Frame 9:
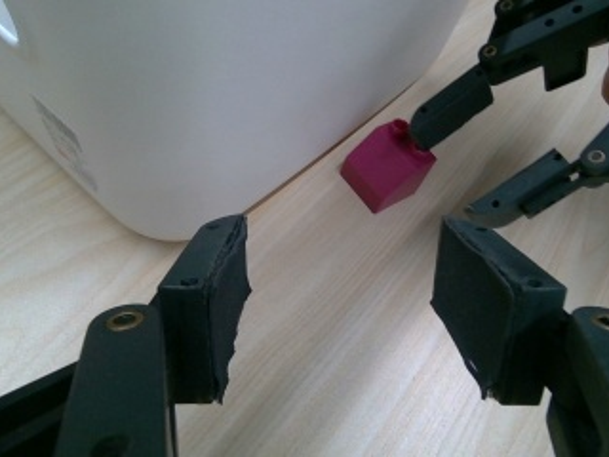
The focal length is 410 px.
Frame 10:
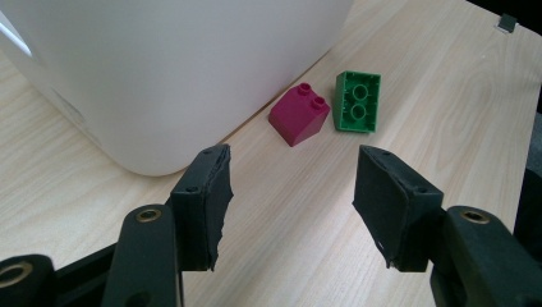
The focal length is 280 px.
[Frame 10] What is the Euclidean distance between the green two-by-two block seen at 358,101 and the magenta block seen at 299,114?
The green two-by-two block seen at 358,101 and the magenta block seen at 299,114 sit about 5.9 cm from each other.
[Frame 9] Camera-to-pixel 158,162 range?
Along the camera's viewing axis, pixel 158,162 is 13.6 cm out.
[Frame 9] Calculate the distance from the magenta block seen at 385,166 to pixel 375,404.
Taking depth into account, the magenta block seen at 385,166 and pixel 375,404 are 11.1 cm apart.
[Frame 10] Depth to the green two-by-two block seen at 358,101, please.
The distance from the camera to the green two-by-two block seen at 358,101 is 23.3 cm.
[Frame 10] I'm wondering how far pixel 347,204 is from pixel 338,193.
Between pixel 338,193 and pixel 347,204, the distance is 1.0 cm.
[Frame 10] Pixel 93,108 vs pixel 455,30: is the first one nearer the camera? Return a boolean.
true
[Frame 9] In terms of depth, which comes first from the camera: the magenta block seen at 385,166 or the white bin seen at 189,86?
Between the magenta block seen at 385,166 and the white bin seen at 189,86, the lens is nearest to the white bin.
